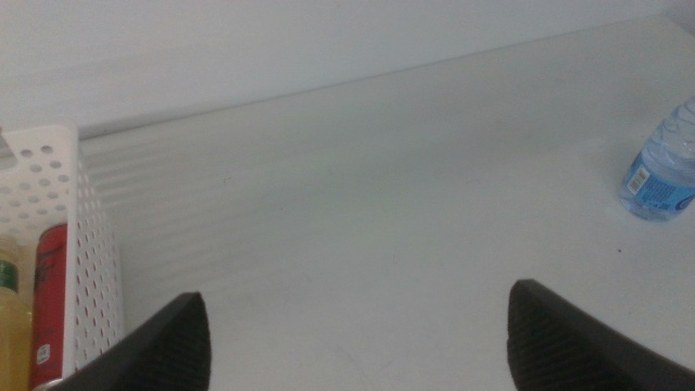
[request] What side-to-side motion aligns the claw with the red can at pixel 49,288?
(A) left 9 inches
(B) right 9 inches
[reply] A
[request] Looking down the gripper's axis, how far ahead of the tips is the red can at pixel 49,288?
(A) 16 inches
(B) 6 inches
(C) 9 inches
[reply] C
